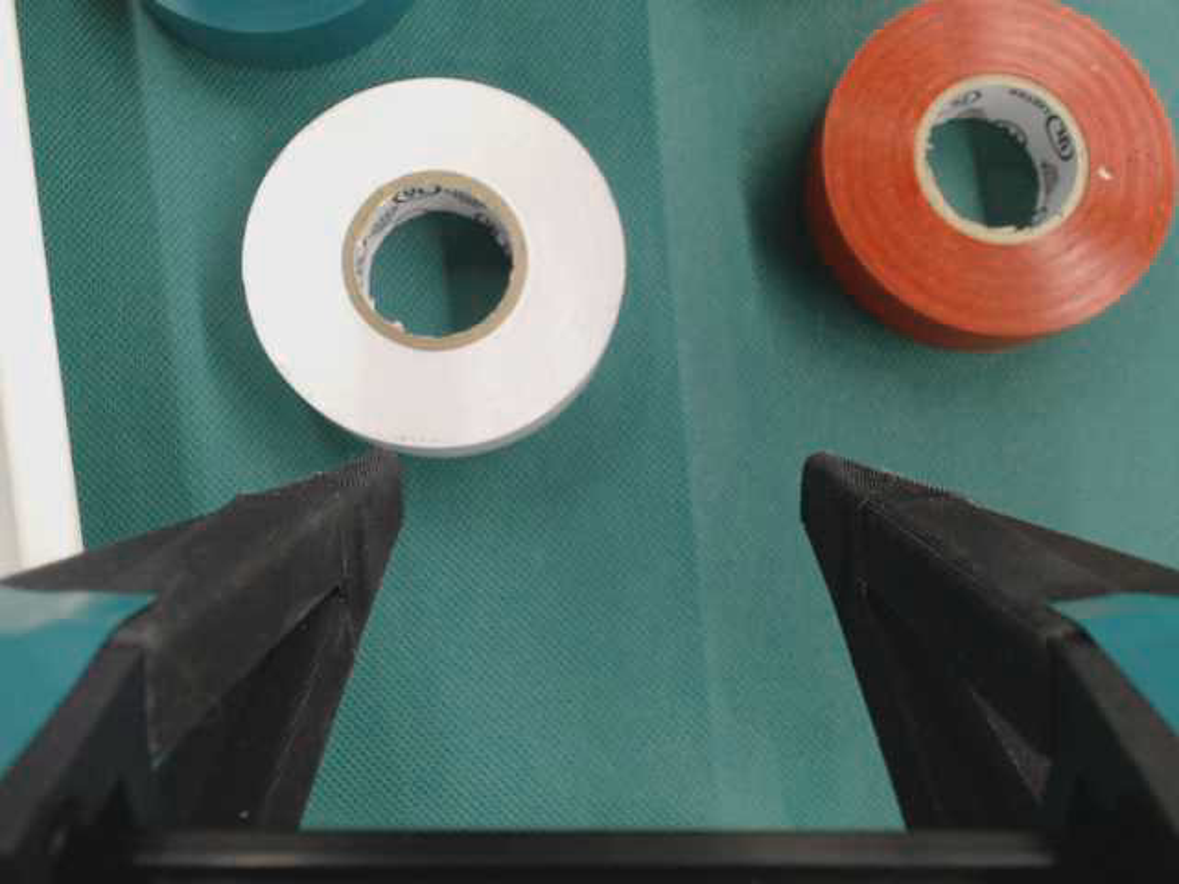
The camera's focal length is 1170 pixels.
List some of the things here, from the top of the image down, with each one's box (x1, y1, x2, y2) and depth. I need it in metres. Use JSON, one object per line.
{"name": "red tape roll", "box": [809, 0, 1175, 350], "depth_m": 0.240}
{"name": "white tape roll", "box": [243, 79, 625, 457], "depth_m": 0.234}

